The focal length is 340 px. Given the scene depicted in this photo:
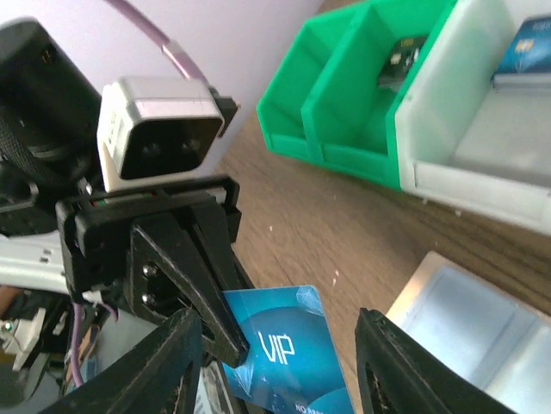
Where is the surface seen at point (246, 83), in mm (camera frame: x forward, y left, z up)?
(702, 57, 259)

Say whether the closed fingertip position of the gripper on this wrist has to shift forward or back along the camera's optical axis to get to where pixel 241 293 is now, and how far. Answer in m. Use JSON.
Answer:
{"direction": "forward", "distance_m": 0.052}

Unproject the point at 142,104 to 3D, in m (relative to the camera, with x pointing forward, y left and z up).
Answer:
(0.128, 0.050, 0.039)

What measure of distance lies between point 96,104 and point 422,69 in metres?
0.234

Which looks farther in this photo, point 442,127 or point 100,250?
point 442,127

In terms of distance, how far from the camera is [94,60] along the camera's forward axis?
1.894 ft

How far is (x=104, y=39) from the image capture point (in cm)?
57.1

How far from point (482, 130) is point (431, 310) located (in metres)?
0.159

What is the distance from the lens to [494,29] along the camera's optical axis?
0.270 meters

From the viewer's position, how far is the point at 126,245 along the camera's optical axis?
0.561ft

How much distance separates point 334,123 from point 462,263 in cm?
19.2

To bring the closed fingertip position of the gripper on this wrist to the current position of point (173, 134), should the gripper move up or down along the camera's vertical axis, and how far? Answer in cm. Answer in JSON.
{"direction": "up", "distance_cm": 6.5}

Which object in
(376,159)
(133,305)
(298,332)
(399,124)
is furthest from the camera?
(376,159)

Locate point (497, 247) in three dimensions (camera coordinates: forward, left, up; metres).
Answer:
(0.242, -0.163, -0.030)

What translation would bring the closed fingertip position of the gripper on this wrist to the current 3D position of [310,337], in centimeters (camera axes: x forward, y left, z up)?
(3.4, -1.3, -1.6)

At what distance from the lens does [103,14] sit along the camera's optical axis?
558 millimetres

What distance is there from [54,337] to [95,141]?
1.291 meters

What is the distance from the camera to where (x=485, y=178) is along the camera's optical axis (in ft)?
0.730

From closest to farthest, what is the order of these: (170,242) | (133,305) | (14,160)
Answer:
(170,242), (133,305), (14,160)

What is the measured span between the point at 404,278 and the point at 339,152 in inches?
5.47

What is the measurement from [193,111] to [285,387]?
120mm

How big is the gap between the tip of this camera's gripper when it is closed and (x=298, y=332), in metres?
0.041

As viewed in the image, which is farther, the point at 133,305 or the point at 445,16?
the point at 445,16

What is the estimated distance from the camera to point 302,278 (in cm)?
37.6

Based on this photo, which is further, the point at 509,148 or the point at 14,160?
the point at 509,148

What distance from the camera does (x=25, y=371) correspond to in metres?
1.218

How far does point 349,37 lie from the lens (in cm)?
35.3
